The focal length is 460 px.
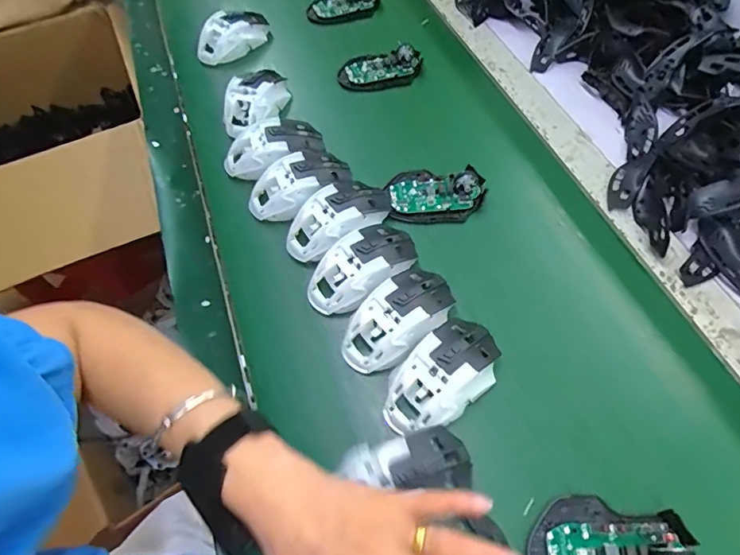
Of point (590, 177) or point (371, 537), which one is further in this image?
point (590, 177)

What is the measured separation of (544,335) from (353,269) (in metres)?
0.195

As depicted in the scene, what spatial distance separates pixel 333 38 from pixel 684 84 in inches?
19.37

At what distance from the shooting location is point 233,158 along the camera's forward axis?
0.558 m

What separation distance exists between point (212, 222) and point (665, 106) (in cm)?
57.5

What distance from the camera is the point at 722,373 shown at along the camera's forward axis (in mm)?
388

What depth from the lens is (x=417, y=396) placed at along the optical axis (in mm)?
385

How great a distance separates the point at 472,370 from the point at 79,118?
1.014 meters

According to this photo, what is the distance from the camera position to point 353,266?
0.444 metres

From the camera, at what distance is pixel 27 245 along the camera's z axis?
89.9 centimetres

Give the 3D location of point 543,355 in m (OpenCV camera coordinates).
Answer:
(0.165, 0.074, 0.425)

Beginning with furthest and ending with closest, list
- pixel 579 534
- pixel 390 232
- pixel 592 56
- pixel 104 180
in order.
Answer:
pixel 104 180, pixel 592 56, pixel 390 232, pixel 579 534

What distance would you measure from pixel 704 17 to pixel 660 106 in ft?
0.446

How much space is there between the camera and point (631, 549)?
32.1 cm

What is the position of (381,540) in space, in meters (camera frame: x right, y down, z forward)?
(0.007, 0.156, 0.273)

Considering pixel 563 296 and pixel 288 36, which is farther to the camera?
pixel 288 36

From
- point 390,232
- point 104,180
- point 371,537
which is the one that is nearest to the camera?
point 371,537

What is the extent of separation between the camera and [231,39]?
67.6cm

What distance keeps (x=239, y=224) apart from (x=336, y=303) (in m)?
0.164

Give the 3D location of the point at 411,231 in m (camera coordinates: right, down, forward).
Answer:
(0.045, -0.048, 0.484)

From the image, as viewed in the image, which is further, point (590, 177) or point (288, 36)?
point (288, 36)

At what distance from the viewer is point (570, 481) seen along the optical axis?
382 millimetres

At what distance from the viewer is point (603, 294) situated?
44.0 centimetres
